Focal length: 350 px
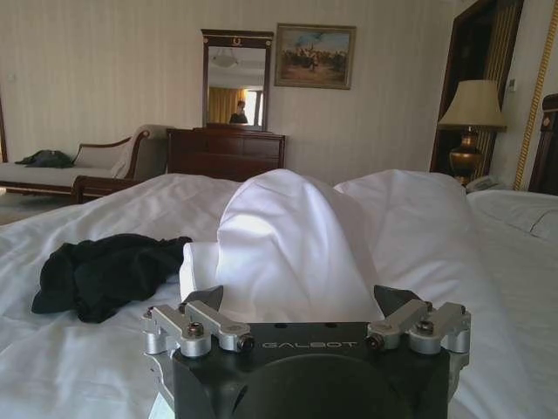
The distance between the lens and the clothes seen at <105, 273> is 1.8 feet.
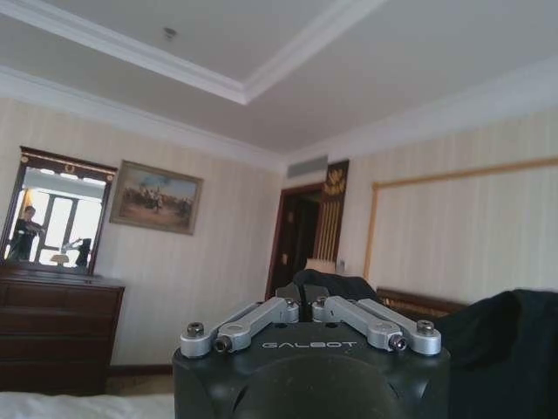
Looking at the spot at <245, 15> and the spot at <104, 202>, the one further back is the spot at <104, 202>.
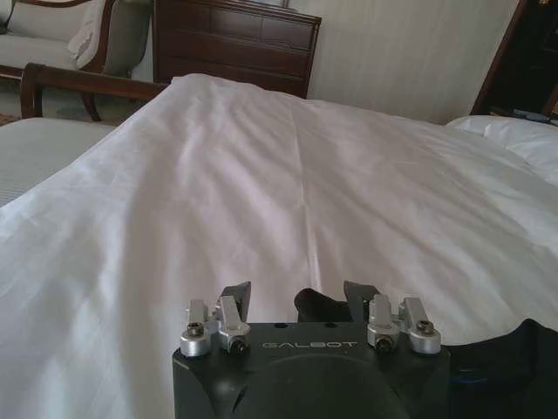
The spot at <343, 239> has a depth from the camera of 1.4 feet.
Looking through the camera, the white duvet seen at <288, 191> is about 1.7 feet away.
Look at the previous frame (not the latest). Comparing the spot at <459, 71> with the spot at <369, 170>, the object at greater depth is the spot at <369, 170>.
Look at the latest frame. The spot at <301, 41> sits 8.0 feet from the camera.
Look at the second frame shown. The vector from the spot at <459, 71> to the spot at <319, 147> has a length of 5.6 feet.
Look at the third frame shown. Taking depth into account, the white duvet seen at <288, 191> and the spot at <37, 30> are 10.6 feet apart.
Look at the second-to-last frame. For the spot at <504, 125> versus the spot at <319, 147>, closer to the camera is the spot at <504, 125>.
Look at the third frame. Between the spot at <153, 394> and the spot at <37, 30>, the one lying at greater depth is the spot at <37, 30>.
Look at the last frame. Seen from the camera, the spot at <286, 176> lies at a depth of 1.8 feet.
